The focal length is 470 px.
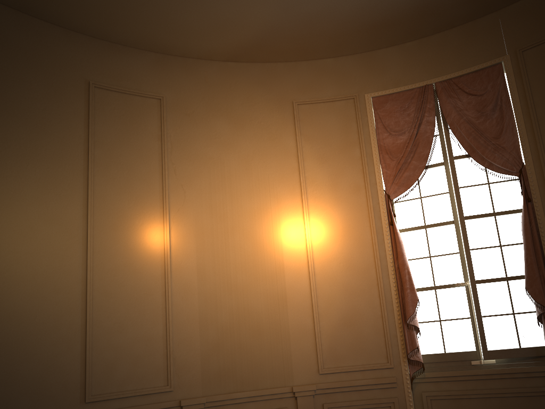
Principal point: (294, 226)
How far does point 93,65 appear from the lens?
175 inches

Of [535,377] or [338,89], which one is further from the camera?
[338,89]

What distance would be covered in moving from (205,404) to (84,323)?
4.08 feet

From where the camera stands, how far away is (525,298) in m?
4.31

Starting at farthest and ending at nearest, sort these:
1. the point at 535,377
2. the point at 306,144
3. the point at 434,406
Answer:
1. the point at 306,144
2. the point at 434,406
3. the point at 535,377

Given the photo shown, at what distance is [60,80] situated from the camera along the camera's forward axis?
4198 millimetres

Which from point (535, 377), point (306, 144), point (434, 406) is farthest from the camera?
point (306, 144)

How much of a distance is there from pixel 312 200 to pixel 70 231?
2.25 meters

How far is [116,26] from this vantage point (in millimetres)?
4376

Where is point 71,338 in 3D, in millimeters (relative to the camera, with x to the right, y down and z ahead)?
(-1778, 895, 3769)

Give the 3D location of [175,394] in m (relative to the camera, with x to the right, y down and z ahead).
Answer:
(-1.03, 1.46, 4.09)

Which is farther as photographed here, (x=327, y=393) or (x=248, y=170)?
(x=248, y=170)

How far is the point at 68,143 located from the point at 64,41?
0.99m

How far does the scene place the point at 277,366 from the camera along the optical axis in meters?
4.41

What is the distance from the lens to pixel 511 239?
175 inches

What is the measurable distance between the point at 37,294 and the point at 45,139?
131 cm

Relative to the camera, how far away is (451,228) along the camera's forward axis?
471cm

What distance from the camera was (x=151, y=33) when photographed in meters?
4.52

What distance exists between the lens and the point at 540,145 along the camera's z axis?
13.9 ft

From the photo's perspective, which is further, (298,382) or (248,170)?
(248,170)

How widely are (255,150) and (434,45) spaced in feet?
7.10

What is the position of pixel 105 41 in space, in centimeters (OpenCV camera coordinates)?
(-182, -178, 456)

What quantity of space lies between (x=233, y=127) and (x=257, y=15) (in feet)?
3.60
